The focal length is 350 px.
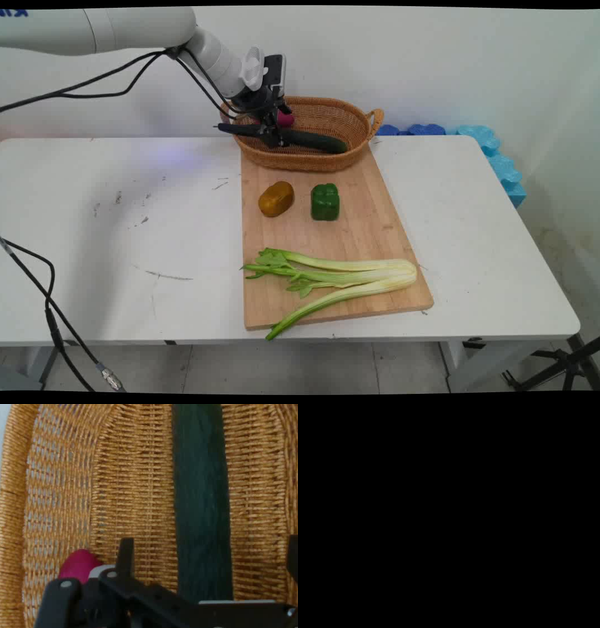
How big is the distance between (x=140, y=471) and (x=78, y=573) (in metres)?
0.10

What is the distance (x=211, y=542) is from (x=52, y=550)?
160 mm

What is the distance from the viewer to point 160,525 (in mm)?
300

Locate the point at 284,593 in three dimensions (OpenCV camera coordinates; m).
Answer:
(0.098, 0.056, 0.255)

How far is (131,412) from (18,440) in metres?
0.10

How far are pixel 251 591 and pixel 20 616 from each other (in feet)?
0.61

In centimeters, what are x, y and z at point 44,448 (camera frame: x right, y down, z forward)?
(-9.4, -6.0, 31.3)

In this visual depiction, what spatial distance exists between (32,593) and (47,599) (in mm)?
194

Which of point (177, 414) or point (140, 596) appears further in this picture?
point (177, 414)

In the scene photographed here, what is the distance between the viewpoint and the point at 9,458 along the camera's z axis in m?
0.29

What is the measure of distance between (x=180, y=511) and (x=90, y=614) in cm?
11.3

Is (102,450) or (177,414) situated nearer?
(177,414)

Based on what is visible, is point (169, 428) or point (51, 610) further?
point (169, 428)

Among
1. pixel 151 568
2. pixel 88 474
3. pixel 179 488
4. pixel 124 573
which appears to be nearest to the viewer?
pixel 124 573

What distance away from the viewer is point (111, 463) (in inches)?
12.87

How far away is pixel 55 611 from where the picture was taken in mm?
114

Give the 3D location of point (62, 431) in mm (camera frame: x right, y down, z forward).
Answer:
(-79, -78, 321)

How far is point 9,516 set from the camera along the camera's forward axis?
0.950ft

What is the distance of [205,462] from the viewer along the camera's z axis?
233 millimetres

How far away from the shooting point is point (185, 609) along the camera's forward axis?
10.7cm

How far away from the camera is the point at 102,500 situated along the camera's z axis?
32.4 cm

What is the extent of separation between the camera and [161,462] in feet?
1.00

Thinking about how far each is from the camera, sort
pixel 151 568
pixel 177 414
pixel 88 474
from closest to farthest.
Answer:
pixel 177 414
pixel 151 568
pixel 88 474
